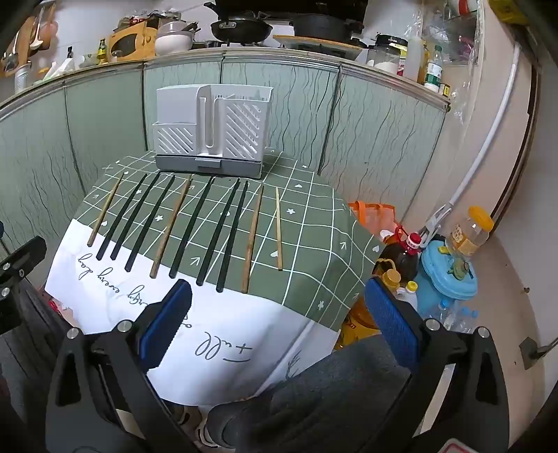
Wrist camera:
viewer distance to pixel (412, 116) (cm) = 59.8
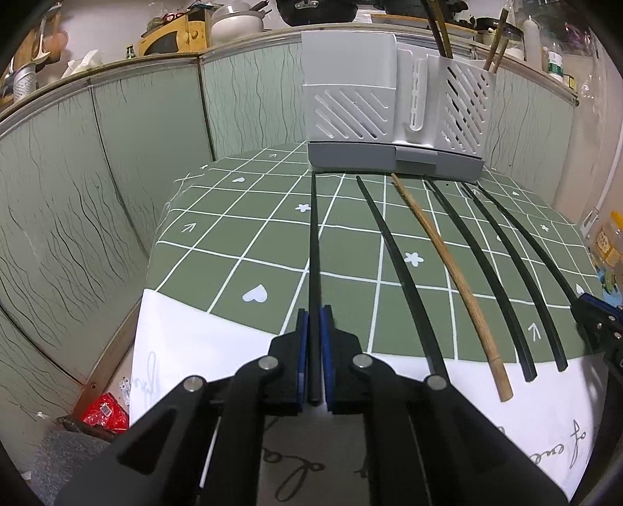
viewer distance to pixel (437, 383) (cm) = 6.2
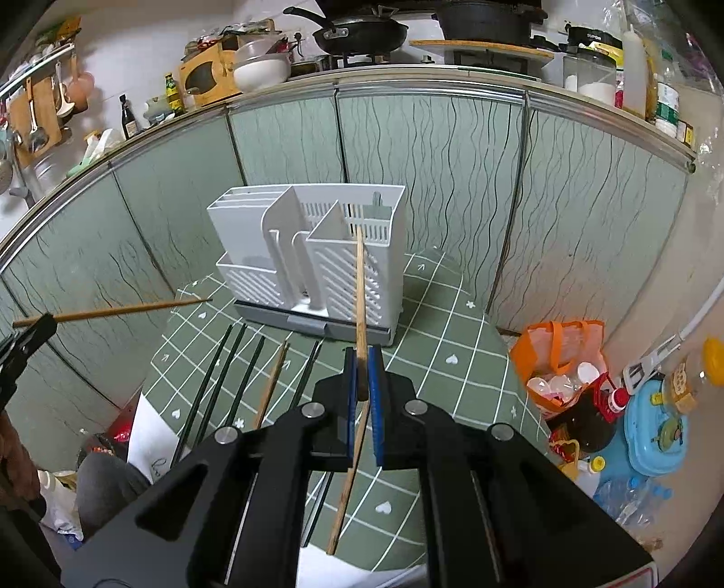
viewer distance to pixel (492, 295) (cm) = 72.7
